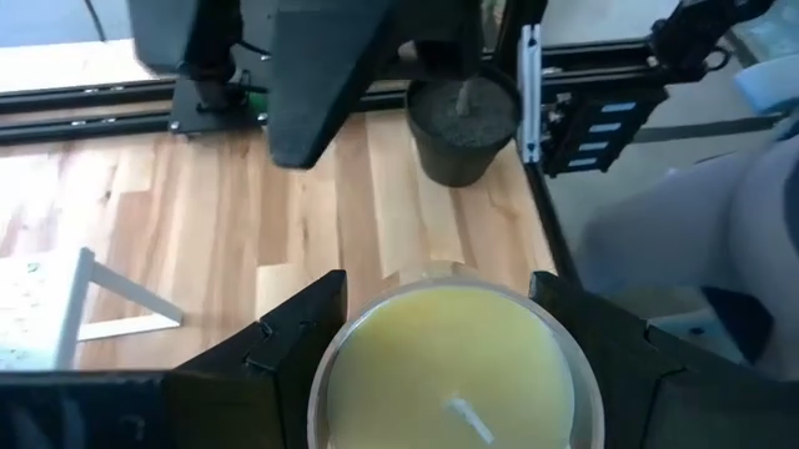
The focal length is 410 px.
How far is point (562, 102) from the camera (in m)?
0.58
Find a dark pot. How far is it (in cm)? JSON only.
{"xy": [456, 164], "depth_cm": 43.0}
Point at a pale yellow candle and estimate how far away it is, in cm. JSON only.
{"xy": [451, 378], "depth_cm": 7.0}
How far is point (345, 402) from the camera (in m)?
0.07
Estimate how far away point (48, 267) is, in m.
0.27
